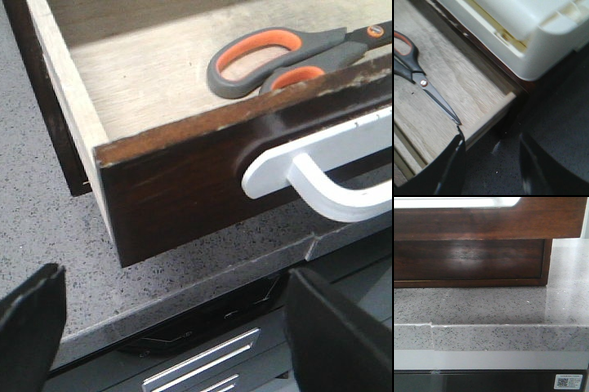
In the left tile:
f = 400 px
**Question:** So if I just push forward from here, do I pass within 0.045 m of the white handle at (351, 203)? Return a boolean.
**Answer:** False

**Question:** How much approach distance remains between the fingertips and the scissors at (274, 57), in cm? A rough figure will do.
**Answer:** Approximately 19 cm

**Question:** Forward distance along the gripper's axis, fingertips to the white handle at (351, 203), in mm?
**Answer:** Approximately 37 mm

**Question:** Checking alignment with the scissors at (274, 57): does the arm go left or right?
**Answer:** Right

